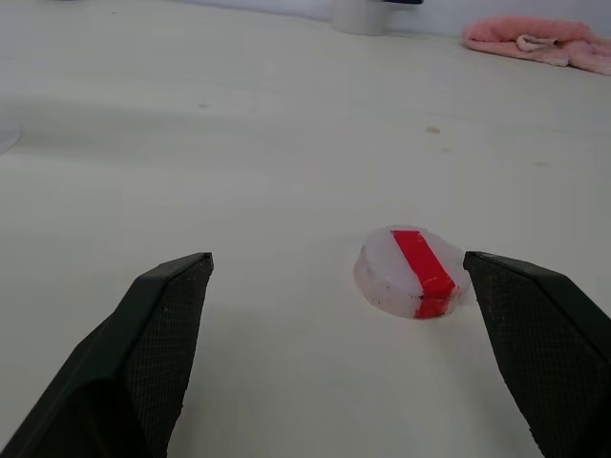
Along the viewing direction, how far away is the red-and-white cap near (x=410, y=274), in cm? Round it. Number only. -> 14
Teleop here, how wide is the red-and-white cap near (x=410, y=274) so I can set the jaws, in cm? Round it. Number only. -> 4
